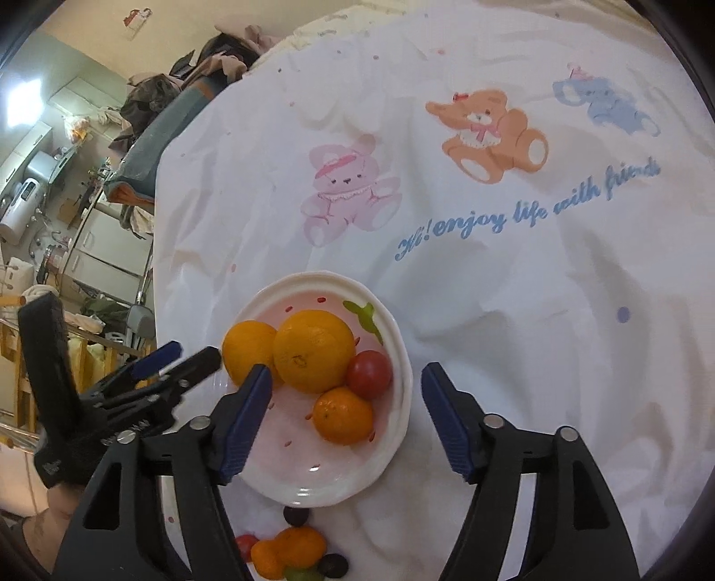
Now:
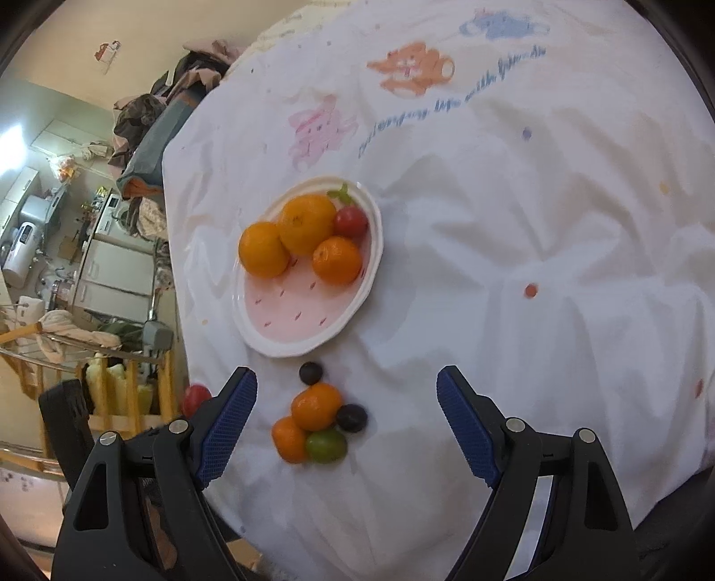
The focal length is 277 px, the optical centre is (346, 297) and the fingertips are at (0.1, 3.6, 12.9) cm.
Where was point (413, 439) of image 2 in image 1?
out of view
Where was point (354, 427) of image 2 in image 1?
[334, 574]
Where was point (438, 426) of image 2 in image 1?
out of view
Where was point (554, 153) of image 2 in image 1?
[644, 357]
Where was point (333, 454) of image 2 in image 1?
out of view
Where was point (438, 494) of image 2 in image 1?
out of view
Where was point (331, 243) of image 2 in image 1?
[340, 402]
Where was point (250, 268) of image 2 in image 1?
[234, 377]
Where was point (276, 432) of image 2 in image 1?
[254, 551]
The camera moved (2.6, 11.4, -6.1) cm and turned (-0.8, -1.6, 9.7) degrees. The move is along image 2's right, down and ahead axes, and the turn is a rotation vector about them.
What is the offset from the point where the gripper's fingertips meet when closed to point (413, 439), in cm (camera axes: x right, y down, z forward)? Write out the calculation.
Match in image 1: out of view, so can't triangulate
Estimated depth ~ 16.3 cm
Right of the camera ~ 4.4 cm
Down from the camera ~ 9.5 cm
Offset = (right, down, depth) - fingertips = (4.4, 9.5, 16.3) - (0.1, 3.6, 12.9) = (4.3, 5.9, 3.4) cm
If I closed now, would that point be between the fingertips? no
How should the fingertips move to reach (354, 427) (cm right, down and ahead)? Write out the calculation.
Match in image 1: (334, 574)
Lens distortion: too large to triangulate
Estimated depth ~ 19.3 cm
Right of the camera ~ 0.6 cm
Down from the camera ~ 9.9 cm
Offset = (right, down, depth) - fingertips = (0.6, 9.9, 19.3) - (0.1, 3.6, 12.9) = (0.5, 6.3, 6.4) cm
If I closed now, would that point be between the fingertips? no
